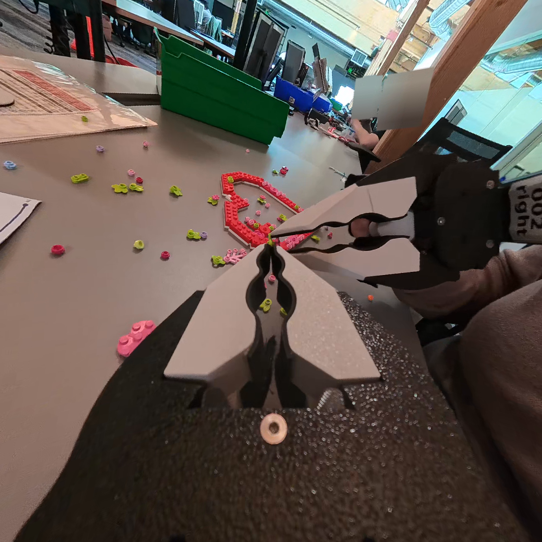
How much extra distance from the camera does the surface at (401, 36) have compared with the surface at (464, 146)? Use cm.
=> About 311.0 centimeters further away.
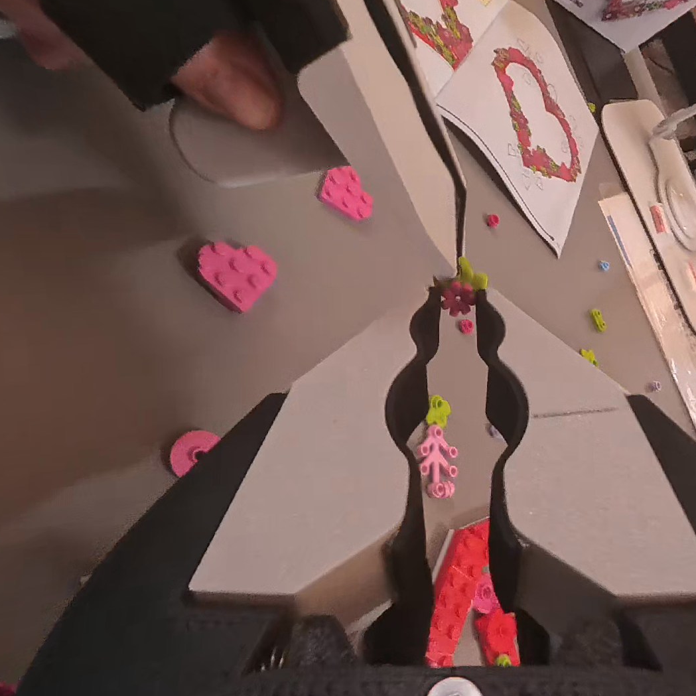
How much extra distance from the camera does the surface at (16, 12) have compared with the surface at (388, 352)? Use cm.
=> About 3.7 centimeters further away.
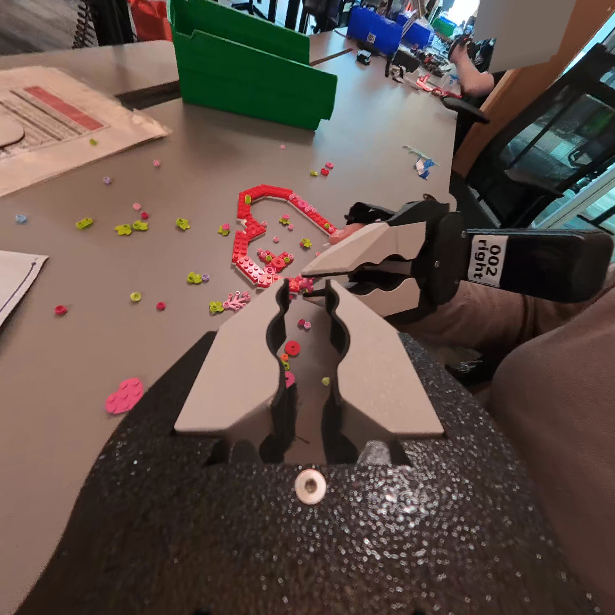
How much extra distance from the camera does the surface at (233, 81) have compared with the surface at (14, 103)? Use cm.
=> About 11.6 centimeters further away.
